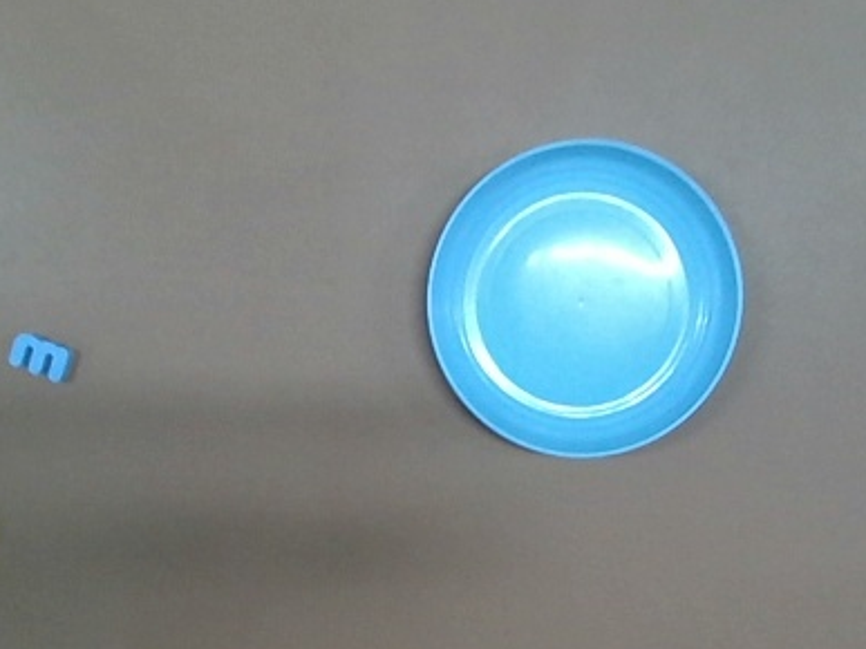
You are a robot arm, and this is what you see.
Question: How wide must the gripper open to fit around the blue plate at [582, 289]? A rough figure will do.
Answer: About 19 cm.

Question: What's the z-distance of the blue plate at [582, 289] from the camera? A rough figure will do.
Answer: I'd say 56 cm.

